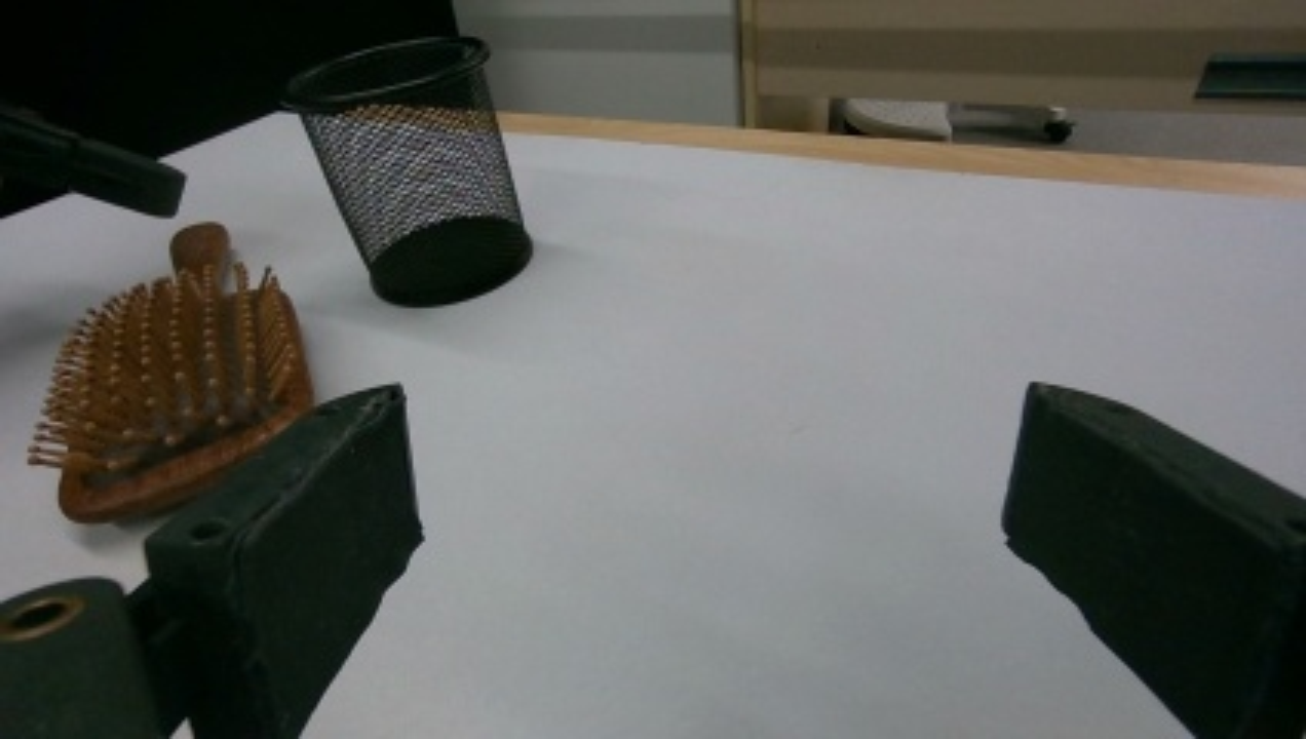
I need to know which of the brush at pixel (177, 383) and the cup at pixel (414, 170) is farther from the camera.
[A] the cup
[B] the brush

A

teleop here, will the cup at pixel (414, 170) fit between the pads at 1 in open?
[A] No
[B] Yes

A

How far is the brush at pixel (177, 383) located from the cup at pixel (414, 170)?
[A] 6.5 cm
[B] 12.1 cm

B

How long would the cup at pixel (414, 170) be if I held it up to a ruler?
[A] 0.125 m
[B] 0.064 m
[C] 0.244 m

A

